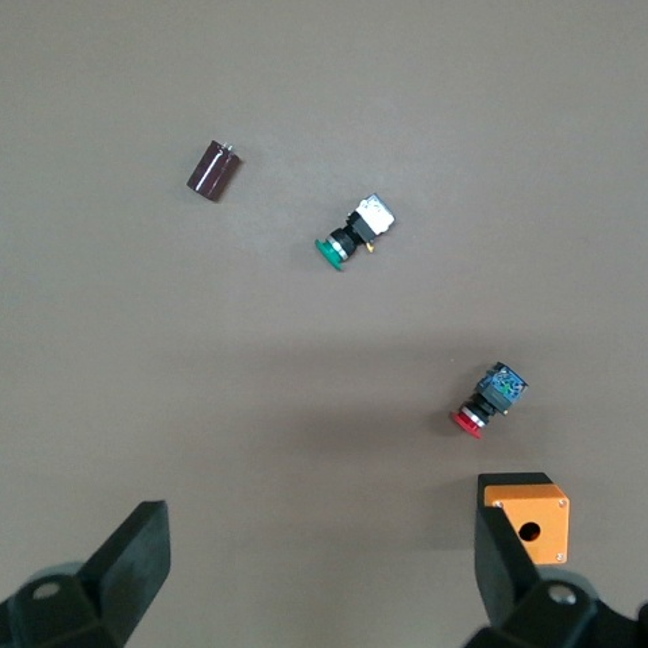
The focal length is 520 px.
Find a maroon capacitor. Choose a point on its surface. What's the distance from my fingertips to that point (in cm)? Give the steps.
Where the fingertips would meet: at (326, 516), depth ≈ 16.4 cm
Maroon capacitor: at (212, 174), depth ≈ 50.5 cm
Ahead = object depth - fingertip depth = 50.5 - 16.4 = 34.1 cm
Right of the fingertips ≈ -13.3 cm
Down from the fingertips ≈ -20.7 cm
Total distance = √(ahead² + right² + down²) = √(34.1² + (-13.3)² + (-20.7)²) = 42.0 cm
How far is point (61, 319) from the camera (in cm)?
54.6
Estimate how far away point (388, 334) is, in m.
0.553
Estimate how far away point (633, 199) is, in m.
0.535
